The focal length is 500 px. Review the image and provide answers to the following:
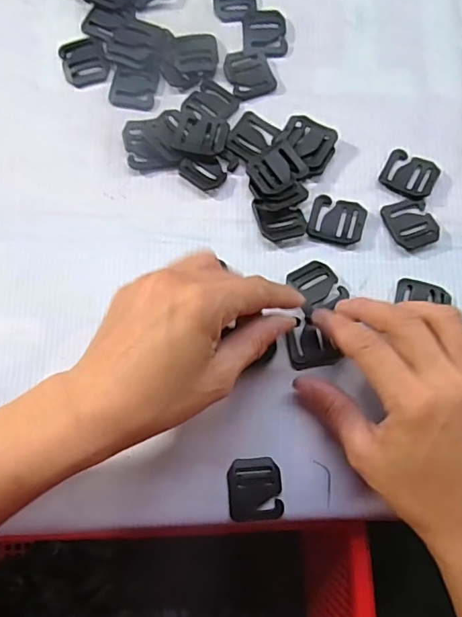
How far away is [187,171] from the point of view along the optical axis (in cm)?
34.2

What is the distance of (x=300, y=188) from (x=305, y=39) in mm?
124

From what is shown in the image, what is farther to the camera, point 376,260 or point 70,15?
point 70,15

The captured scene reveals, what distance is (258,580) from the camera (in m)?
0.372

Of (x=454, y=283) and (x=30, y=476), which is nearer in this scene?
(x=30, y=476)

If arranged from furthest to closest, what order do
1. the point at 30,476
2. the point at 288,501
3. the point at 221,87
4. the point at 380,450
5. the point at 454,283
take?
1. the point at 221,87
2. the point at 454,283
3. the point at 288,501
4. the point at 380,450
5. the point at 30,476

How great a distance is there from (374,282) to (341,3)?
0.217 m

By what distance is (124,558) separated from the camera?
1.199 ft

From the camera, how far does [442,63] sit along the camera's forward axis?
38.6cm

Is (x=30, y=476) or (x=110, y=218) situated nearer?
(x=30, y=476)

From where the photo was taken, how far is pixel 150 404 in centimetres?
22.2

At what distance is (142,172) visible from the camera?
34.5 cm

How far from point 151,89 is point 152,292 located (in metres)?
0.194

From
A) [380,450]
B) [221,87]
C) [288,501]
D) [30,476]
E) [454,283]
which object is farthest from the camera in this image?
[221,87]

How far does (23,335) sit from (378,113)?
0.281 meters

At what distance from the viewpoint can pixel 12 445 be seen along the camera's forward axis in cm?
21.4

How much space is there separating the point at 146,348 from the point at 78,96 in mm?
226

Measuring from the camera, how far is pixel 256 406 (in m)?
0.296

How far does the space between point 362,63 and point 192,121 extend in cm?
13.2

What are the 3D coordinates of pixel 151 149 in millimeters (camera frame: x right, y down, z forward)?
(-54, -104, 345)

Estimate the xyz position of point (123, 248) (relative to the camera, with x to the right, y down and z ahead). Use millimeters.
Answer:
(-71, -38, 330)

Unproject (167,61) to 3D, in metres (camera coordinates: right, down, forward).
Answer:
(-0.045, -0.168, 0.367)

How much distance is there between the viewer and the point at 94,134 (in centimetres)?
35.4
